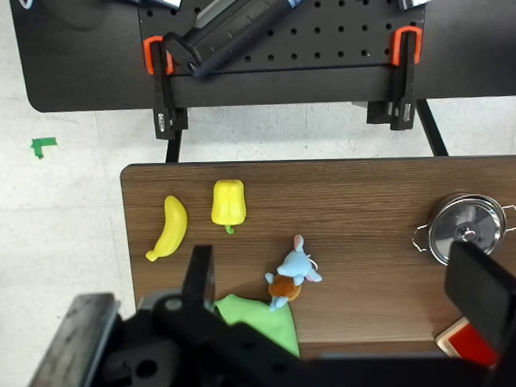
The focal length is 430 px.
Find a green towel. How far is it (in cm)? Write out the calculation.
Position in the image: (240, 309)
Edges: (223, 298), (295, 332)
Size in the image = √((295 − 223)² + (332 − 298)²) = 80 px
Real size ≈ 12.0 cm
Depth = focal length × real size ÷ size in the image = 430 × 12.0 ÷ 80 = 64.5 cm
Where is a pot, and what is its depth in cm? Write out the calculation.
Position in the image: (467, 216)
Edges: (434, 256), (494, 200)
Size in the image = √((494 − 434)² + (256 − 200)²) = 82 px
Real size ≈ 10.4 cm
Depth = focal length × real size ÷ size in the image = 430 × 10.4 ÷ 82 = 54.5 cm
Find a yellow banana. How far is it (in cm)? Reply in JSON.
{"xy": [175, 226], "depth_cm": 57.1}
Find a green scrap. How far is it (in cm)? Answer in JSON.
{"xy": [44, 141], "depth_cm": 125.4}
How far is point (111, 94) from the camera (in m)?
0.496
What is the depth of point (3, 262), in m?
1.396
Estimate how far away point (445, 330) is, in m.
0.664
